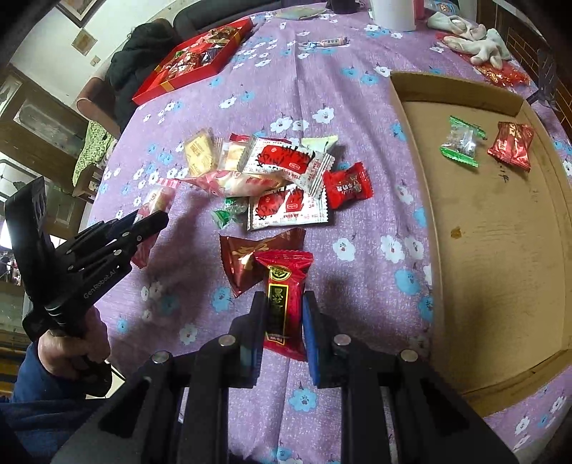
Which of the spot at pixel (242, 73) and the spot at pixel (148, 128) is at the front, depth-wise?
The spot at pixel (242, 73)

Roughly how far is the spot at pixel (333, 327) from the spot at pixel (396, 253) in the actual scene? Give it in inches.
4 inches

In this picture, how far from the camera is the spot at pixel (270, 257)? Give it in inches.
5 inches

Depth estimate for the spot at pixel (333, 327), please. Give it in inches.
3 inches

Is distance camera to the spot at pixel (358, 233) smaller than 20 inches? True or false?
True

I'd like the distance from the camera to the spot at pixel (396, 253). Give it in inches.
6 inches

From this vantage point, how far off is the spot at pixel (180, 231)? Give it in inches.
9 inches

